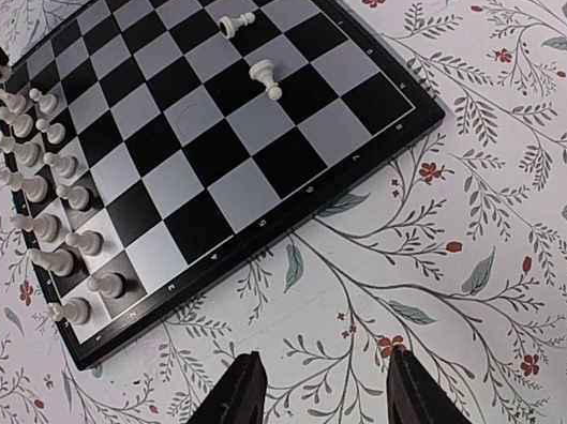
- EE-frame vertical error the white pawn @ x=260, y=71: up 0.058 meters
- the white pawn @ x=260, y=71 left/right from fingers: left 0.035 meters
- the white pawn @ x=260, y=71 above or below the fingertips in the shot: above
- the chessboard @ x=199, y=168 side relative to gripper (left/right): left
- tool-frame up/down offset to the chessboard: up 0.006 meters
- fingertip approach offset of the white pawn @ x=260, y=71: 0.154 meters
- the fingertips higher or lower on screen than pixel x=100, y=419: higher
